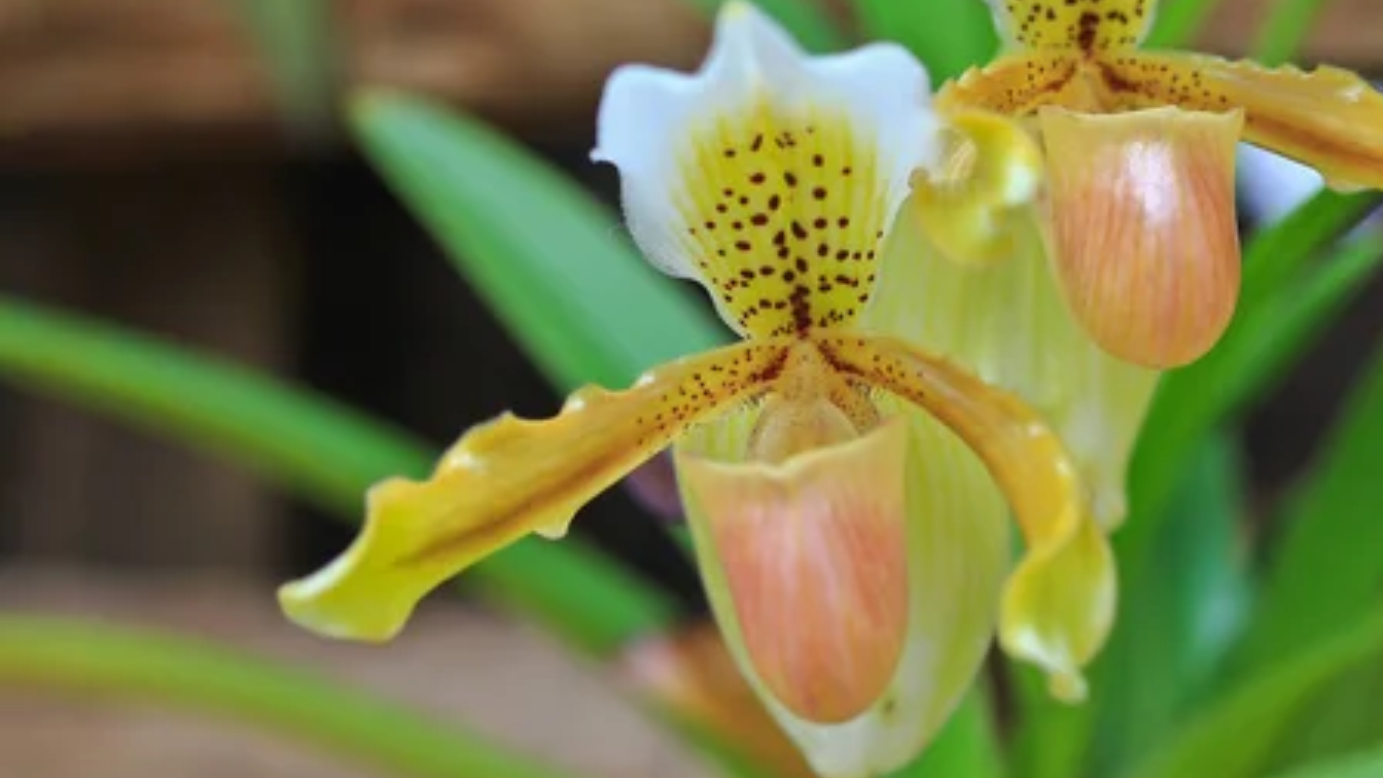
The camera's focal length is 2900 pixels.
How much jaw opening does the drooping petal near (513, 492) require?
1.1 centimeters.
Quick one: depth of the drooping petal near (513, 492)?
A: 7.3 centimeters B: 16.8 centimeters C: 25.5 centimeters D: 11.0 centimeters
C
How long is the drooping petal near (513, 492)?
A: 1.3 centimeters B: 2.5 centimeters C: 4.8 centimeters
C
